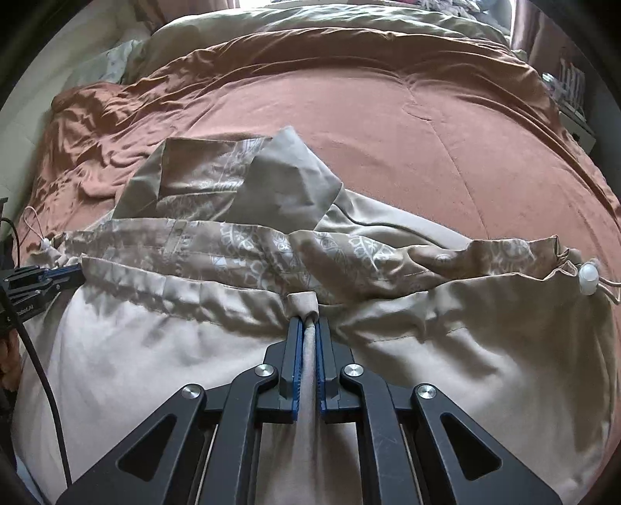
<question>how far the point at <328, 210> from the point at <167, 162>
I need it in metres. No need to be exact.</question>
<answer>0.14 m</answer>
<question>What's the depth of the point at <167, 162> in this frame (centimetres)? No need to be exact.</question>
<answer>17 cm</answer>
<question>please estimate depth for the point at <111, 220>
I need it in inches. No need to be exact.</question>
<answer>6 in</answer>
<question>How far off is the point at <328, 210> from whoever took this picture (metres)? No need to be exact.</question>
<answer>0.14 m</answer>
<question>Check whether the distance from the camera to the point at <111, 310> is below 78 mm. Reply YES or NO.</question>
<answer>NO</answer>
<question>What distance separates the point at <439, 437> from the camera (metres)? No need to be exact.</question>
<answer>0.05 m</answer>
